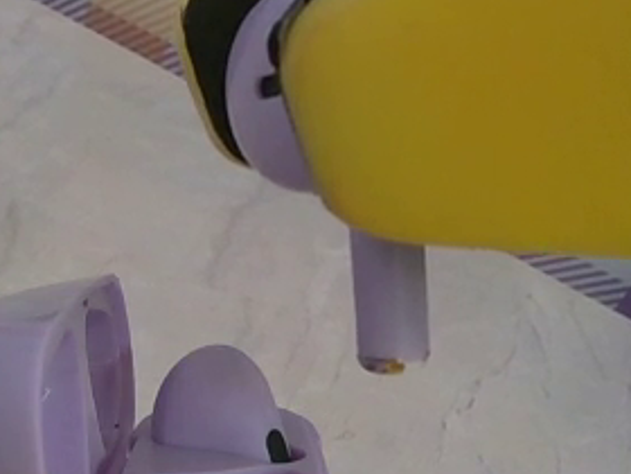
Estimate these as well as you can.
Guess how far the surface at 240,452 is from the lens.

3.3 inches.

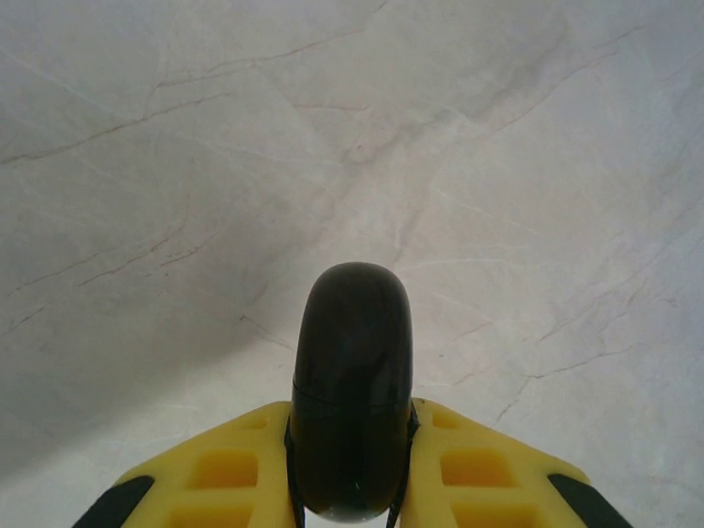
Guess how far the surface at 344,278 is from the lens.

3.0 inches.

